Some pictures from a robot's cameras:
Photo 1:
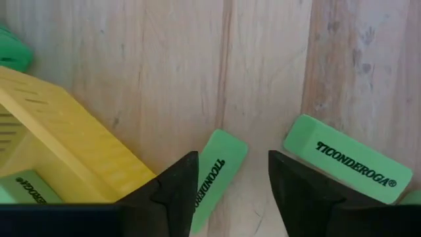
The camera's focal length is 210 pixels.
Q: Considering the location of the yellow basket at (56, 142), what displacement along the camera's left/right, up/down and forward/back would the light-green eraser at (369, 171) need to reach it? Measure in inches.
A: left by 6.0 inches, up by 0.7 inches, back by 0.8 inches
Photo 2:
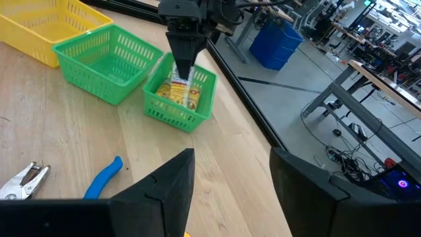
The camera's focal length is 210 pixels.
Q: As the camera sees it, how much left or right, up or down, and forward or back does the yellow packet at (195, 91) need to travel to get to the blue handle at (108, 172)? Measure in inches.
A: left by 3.4 inches, down by 4.6 inches, back by 6.9 inches
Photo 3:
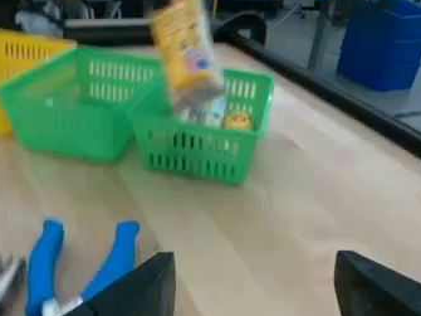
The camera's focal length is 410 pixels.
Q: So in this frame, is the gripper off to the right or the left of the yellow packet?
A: right
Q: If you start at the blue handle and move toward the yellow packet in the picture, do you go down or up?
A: up
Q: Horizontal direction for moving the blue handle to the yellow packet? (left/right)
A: right
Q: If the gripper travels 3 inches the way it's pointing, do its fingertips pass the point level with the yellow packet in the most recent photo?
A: no
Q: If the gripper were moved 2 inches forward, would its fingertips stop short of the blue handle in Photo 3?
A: yes
